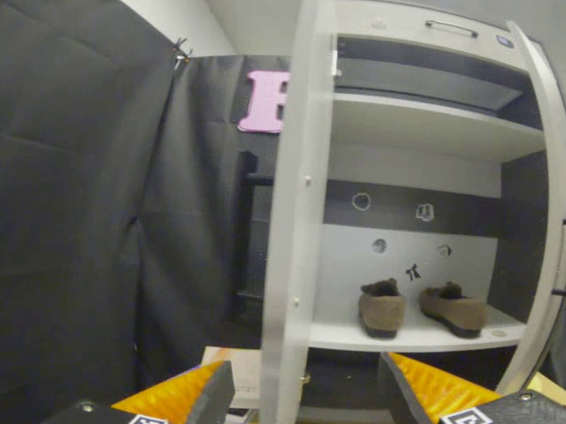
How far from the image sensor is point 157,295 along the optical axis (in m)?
0.975

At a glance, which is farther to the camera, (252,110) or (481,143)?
(252,110)

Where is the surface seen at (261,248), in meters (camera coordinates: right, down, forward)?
(-0.076, 0.144, 0.972)

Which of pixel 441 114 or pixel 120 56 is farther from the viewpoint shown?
pixel 120 56

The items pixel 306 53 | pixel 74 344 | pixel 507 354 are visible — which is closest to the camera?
pixel 306 53

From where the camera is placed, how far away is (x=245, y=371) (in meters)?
0.685

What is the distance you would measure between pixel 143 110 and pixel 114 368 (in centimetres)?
112.2

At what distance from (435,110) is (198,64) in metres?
1.140

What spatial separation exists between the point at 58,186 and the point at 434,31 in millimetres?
1036

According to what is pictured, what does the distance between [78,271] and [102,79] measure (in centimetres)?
72.3

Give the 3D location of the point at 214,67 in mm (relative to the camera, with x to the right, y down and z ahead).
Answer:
(-318, -748, 1107)

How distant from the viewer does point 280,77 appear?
1.040 meters

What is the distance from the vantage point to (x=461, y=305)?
41.4 centimetres

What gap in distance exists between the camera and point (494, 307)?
0.545 meters

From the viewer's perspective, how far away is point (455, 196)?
0.648 m

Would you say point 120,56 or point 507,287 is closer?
point 507,287

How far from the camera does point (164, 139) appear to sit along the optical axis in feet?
3.504

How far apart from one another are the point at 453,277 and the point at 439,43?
0.645 m

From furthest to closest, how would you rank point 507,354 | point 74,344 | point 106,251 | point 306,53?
point 106,251
point 74,344
point 507,354
point 306,53

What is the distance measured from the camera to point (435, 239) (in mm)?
653

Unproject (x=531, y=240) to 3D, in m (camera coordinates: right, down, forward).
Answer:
(0.557, 0.067, 0.448)

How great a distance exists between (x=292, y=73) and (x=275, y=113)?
0.906 metres

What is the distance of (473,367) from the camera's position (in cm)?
47.5
